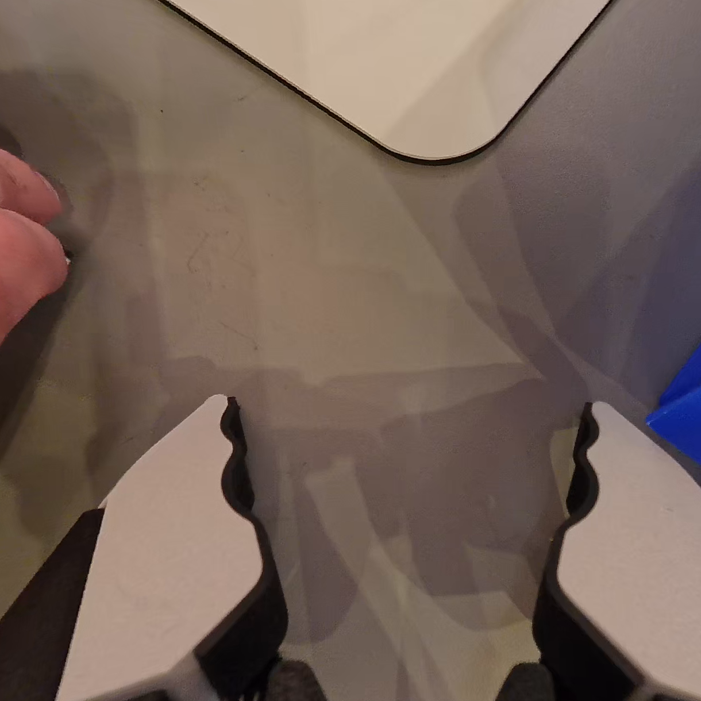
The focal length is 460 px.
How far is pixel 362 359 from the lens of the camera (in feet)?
0.487

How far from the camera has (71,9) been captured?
20.6 cm

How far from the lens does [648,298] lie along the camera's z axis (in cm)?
14.3

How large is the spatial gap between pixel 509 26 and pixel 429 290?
0.338 ft

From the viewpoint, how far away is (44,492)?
14.7 cm

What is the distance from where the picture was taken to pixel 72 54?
19.9 cm

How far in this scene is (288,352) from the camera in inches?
5.99

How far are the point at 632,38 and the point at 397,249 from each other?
0.119m

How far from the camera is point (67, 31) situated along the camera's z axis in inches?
7.99

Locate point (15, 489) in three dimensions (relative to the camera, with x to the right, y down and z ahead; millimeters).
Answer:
(-98, 44, 148)

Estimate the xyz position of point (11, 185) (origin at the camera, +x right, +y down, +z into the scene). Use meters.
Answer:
(-0.084, -0.039, 0.138)

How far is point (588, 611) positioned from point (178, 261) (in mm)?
155

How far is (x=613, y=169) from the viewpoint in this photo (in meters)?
0.159

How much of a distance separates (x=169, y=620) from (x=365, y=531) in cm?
7.4

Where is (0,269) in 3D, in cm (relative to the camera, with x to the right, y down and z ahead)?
(-7.3, -1.5, 11.4)

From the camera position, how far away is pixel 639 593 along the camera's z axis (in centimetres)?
6.1
